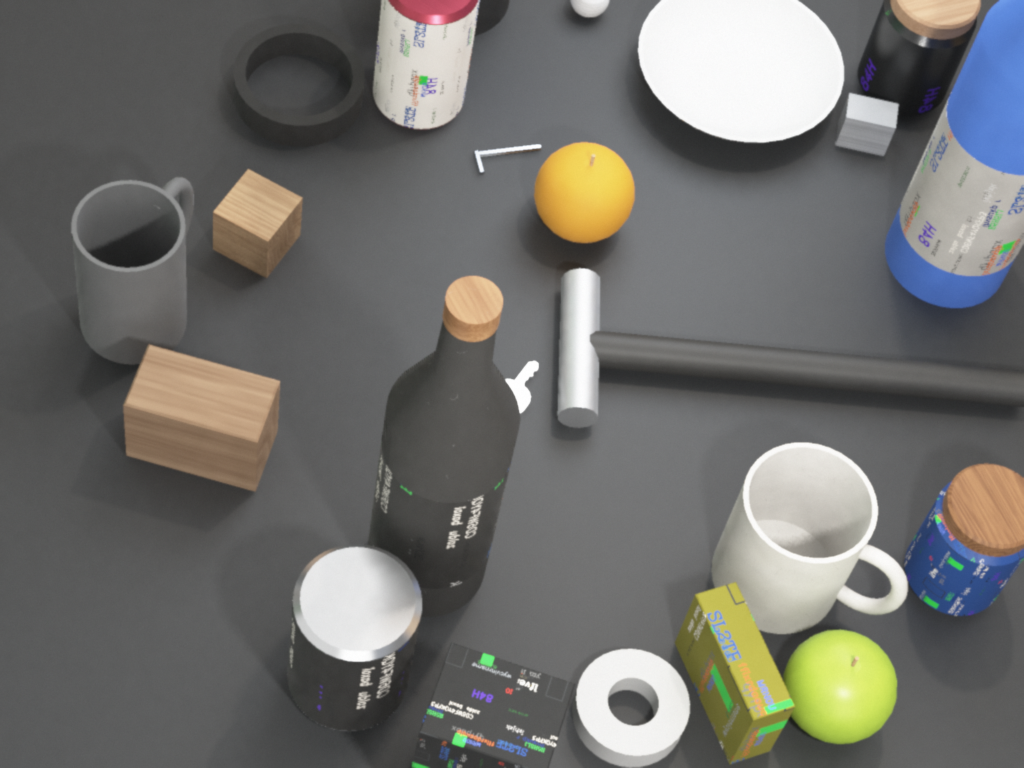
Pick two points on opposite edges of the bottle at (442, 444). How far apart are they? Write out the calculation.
True size ≈ 7.3 cm
Edges: (382, 433), (511, 458)
Apparent size = √((511 - 382)² + (458 - 433)²) = 131 px
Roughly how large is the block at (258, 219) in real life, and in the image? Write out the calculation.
True size ≈ 6.0 cm
Edges: (236, 261), (277, 185)
Apparent size = √((277 - 236)² + (261 - 185)²) = 86 px
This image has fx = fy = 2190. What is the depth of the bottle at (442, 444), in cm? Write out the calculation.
Depth = focal length × true size / apparent size = 2190 × 7.3 / 131 = 122.0 cm
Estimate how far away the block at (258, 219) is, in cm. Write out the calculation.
Depth = focal length × true size / apparent size = 2190 × 6.0 / 86 = 152.8 cm
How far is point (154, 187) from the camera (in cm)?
138.5
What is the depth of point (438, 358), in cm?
117.2
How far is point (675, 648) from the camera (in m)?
1.379
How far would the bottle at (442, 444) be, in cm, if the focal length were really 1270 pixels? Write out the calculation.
Depth = focal length × true size / apparent size = 1270 × 7.3 / 131 = 70.8 cm
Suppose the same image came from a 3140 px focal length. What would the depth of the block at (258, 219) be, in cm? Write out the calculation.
Depth = focal length × true size / apparent size = 3140 × 6.0 / 86 = 219.1 cm
